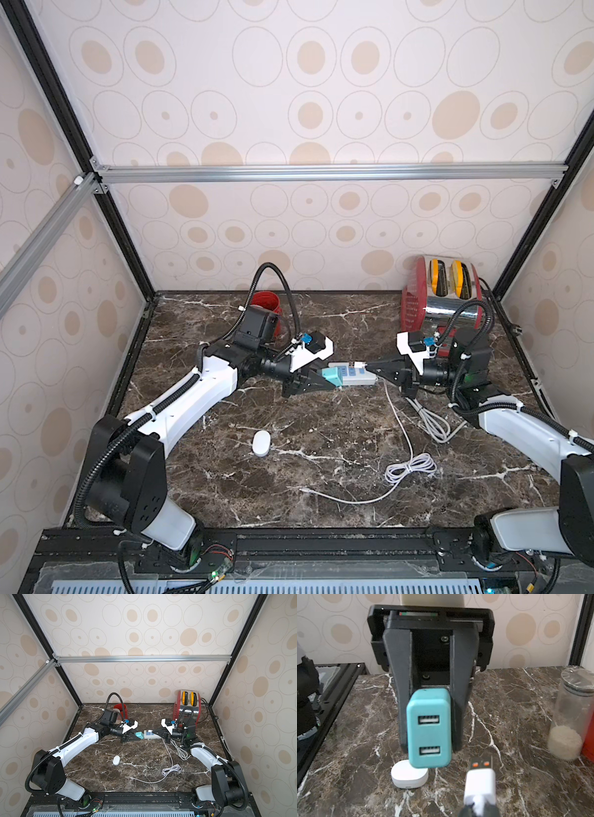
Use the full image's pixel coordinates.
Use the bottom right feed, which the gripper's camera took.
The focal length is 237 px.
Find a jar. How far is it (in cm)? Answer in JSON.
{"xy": [572, 716], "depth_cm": 41.1}
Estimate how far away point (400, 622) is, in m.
0.18
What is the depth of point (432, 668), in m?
0.22
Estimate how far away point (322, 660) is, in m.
0.73
